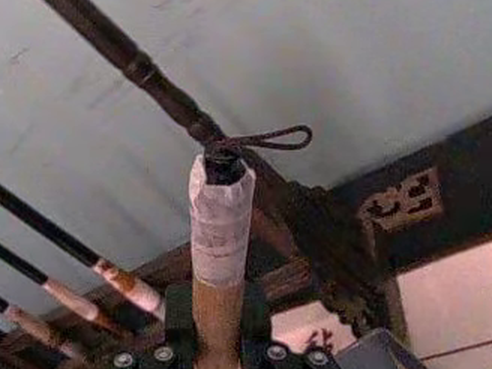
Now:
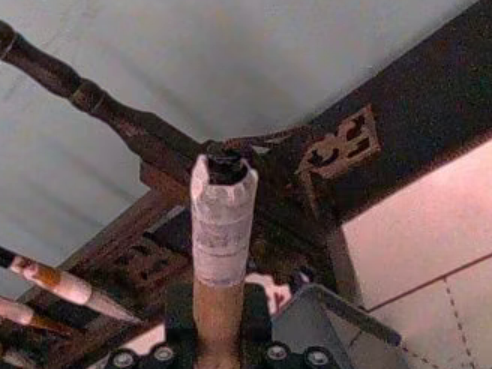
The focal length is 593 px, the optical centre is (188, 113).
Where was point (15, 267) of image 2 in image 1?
[98, 268]
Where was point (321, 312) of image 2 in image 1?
[387, 359]
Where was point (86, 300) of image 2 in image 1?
[153, 308]
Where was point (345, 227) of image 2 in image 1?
[400, 278]
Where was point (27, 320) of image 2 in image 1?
[93, 317]
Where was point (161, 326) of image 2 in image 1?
hidden
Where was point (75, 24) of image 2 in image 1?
[173, 50]
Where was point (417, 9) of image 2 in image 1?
out of view
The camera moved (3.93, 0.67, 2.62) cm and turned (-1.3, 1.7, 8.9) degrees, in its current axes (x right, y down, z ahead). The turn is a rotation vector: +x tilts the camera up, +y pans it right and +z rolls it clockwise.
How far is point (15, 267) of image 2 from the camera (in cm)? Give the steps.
Match in image 1: (98, 268)
Lens distortion: small
Corrected for the turn = (98, 268) rotated by (1.3, -1.7, -8.9) degrees = (105, 268)
Disparity in x = 105 - 15 = 90 px
Pixels from centre = 105 - 188 = -83 px
Depth = (focal length * move right - pixels from centre * move ahead) / disparity = (593 * 3.93 - (-83) * 2.62) / 90 = (2330.49 - (-217.46)) / 90 = 2547.95 / 90 = 28.3 cm
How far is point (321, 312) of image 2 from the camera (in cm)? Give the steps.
Match in image 1: (387, 359)
Lens distortion: small
Corrected for the turn = (387, 359) rotated by (1.3, -1.7, -8.9) degrees = (400, 309)
Disparity in x = 400 - 321 = 79 px
Pixels from centre = 400 - 188 = 212 px
Depth = (focal length * move right - pixels from centre * move ahead) / disparity = (593 * 3.93 - 212 * 2.62) / 79 = (2330.49 - 555.44) / 79 = 1775.05 / 79 = 22.5 cm
